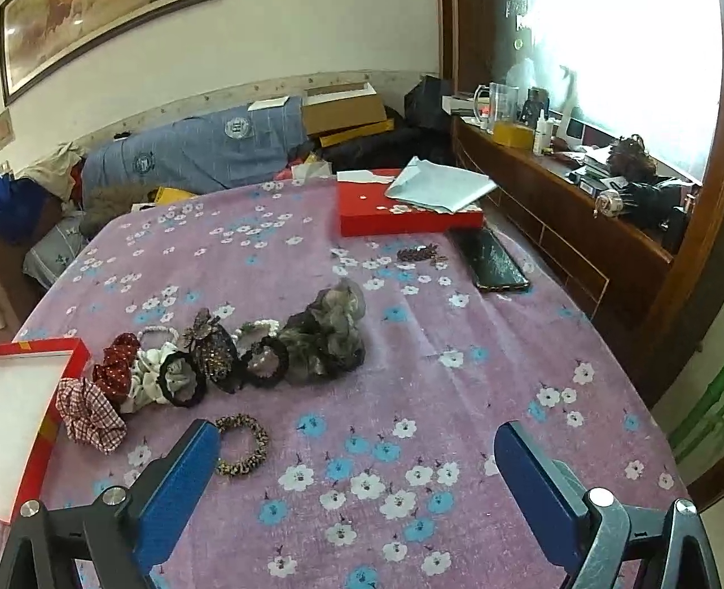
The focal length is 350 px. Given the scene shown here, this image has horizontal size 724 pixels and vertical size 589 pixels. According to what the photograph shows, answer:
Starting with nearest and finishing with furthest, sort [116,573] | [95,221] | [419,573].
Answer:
1. [116,573]
2. [419,573]
3. [95,221]

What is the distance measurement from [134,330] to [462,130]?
3.802ft

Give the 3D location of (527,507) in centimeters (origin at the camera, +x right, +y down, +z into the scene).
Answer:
(4.8, 6.0, 7.7)

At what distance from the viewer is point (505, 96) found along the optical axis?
784 mm

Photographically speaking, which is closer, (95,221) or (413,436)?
(413,436)

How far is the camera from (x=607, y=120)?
23.73 inches

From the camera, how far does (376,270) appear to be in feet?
1.536

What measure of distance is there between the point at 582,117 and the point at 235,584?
110.0 cm

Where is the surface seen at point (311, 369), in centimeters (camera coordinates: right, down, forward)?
(-4.6, 6.8, 30.9)

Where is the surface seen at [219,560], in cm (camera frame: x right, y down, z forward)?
(-10.6, 19.3, 18.3)

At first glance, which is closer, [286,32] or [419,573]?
[419,573]

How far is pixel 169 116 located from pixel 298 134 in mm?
874

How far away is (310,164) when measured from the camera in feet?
4.055

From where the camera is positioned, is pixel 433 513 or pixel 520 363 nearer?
pixel 433 513

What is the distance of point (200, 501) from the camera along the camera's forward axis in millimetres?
221

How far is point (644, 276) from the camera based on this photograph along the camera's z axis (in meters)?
0.389

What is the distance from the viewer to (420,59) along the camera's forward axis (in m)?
1.569

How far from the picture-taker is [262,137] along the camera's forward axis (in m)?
1.536

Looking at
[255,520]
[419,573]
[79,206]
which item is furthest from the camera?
[79,206]

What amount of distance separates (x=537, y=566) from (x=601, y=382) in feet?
0.678

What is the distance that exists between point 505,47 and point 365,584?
1508mm

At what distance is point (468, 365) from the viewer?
1.089 ft

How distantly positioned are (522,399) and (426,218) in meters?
0.329
